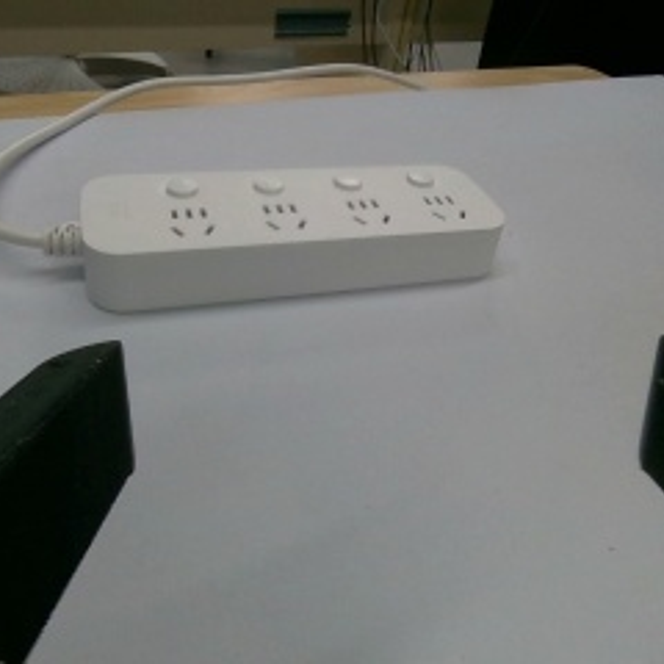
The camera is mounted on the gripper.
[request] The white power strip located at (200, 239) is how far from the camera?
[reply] about 25.4 cm
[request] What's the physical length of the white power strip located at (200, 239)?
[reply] about 19.1 cm
